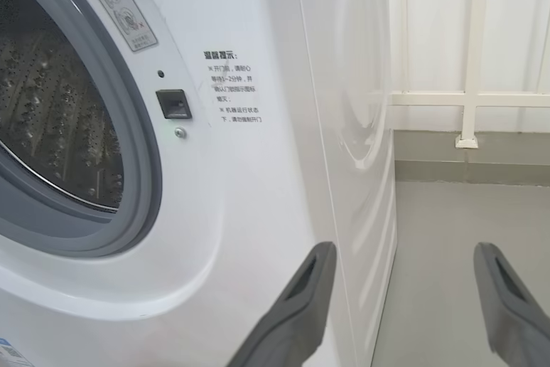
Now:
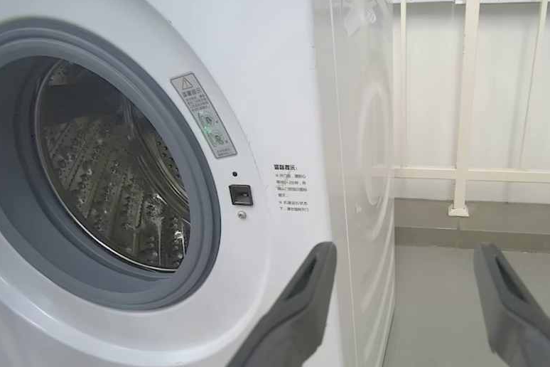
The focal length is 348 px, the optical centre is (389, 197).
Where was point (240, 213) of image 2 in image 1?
[177, 130]
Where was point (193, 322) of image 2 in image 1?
[152, 270]
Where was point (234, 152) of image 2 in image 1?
[154, 41]
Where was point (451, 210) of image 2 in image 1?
[459, 142]
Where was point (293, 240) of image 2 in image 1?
[248, 165]
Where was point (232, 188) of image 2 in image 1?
[161, 94]
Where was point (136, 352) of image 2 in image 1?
[97, 303]
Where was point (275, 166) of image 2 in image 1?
[206, 55]
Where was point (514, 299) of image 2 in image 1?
on the gripper
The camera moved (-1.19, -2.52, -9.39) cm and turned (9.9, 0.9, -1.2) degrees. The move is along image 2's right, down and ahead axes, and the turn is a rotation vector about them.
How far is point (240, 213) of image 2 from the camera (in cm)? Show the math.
Match in image 1: (177, 130)
Lens distortion: small
With the camera's turn undone = (177, 130) rotated by (-9.9, -0.9, 1.2) degrees = (174, 186)
Disparity in x = 174 - 240 = -66 px
Pixels from centre = 174 - 389 = -215 px
Depth = (focal length * move right - pixels from centre * move ahead) / disparity = (348 * (-1.19) - (-215) * (-9.39)) / (-66) = (-414.12 - 2018.85) / (-66) = -2432.97 / (-66) = 36.9 cm
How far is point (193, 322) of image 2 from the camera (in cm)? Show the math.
Match in image 1: (152, 270)
Lens distortion: small
With the camera's turn undone = (152, 270) rotated by (-9.9, -0.9, 1.2) degrees = (129, 332)
Disparity in x = 129 - 193 = -64 px
Pixels from centre = 129 - 389 = -260 px
Depth = (focal length * move right - pixels from centre * move ahead) / disparity = (348 * (-1.19) - (-260) * (-9.39)) / (-64) = (-414.12 - 2441.4) / (-64) = -2855.52 / (-64) = 44.6 cm
